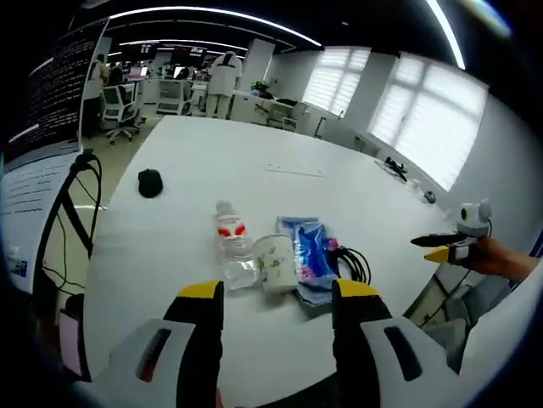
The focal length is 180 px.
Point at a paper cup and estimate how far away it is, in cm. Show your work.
Location: (272, 250)
Endpoints: (257, 265), (294, 261)
Size in the image = sqrt((294 - 257)**2 + (265 - 261)**2) = 37 px
Physical size ~ 5.7 cm
Distance = focal length * physical size / size in the image = 180 * 5.7 / 37 = 27.7 cm
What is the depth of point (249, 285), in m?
0.261
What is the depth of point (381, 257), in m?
0.425
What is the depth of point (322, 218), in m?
0.485
